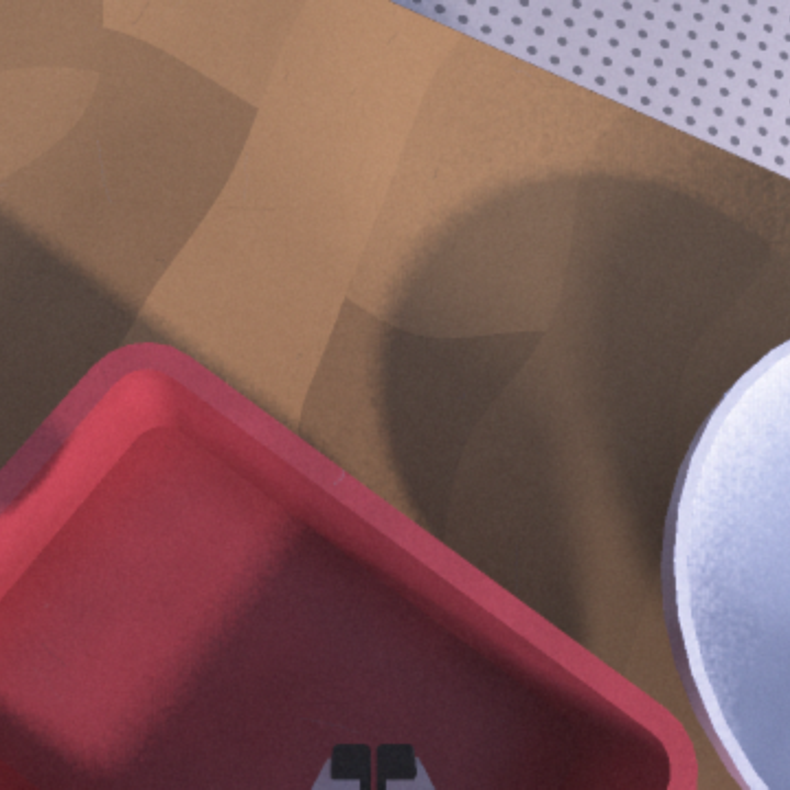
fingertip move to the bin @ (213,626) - 3.8 centimeters to the left, then 0.5 centimeters up, then 8.4 centimeters forward.
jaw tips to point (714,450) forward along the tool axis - 9.6 centimeters.
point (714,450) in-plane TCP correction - 8.7 centimeters to the right, then 4.7 centimeters up.
